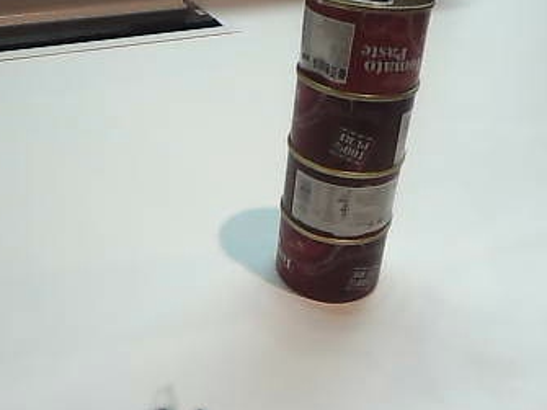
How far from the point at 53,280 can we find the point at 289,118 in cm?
21.9

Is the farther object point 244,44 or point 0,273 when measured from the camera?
point 244,44

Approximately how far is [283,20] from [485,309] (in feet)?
1.302

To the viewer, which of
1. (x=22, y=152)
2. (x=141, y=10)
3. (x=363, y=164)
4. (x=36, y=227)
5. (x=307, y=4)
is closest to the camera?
(x=307, y=4)

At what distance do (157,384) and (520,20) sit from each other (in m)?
0.567

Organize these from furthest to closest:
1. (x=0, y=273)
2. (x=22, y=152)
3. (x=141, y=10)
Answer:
(x=141, y=10), (x=22, y=152), (x=0, y=273)

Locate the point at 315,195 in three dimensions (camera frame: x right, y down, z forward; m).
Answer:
(0.019, -0.004, 0.329)

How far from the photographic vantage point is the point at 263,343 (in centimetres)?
33.2

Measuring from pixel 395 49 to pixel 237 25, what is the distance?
38.9cm

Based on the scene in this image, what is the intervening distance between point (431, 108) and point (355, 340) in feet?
0.843

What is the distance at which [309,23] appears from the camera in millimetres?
298

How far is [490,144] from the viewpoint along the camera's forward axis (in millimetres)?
504

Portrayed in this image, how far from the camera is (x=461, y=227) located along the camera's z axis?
1.378ft

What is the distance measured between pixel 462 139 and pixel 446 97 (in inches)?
2.61

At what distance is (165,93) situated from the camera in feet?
1.742

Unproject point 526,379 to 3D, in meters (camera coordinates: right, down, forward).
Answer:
(0.107, 0.074, 0.328)

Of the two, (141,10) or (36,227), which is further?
(141,10)

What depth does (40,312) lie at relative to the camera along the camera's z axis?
33.6 centimetres

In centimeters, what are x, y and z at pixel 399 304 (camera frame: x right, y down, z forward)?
(6.0, 4.7, 36.1)

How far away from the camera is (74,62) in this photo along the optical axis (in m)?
0.563

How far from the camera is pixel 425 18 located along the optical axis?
296 mm

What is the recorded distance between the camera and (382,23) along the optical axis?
284 millimetres

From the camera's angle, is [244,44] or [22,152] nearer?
[22,152]
